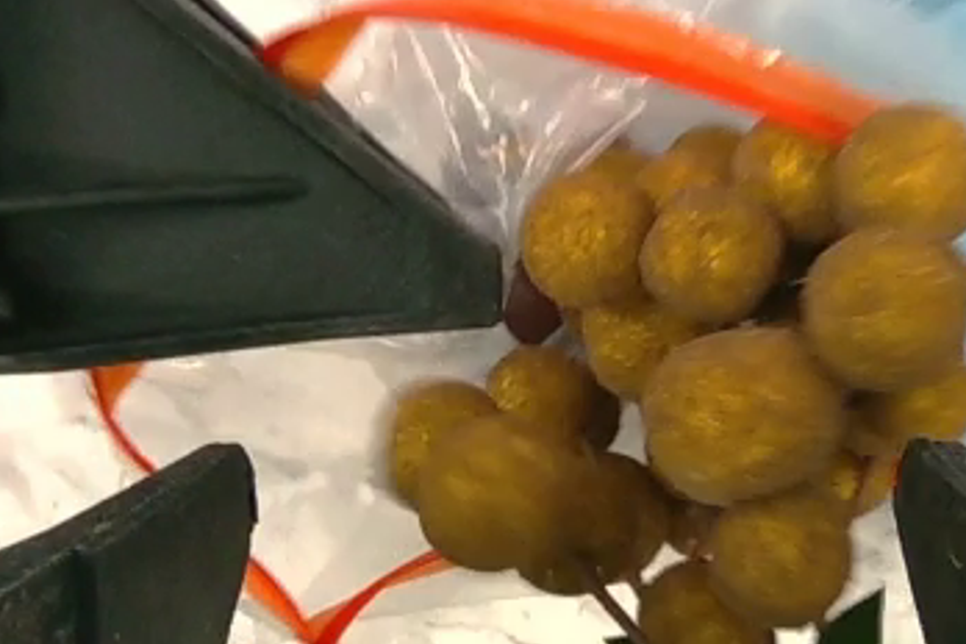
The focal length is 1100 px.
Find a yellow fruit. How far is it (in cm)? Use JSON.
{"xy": [745, 420], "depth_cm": 14.4}
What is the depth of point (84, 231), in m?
0.157
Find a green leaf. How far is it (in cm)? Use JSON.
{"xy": [850, 642], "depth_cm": 17.5}
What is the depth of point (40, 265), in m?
0.157
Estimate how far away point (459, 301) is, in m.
0.173
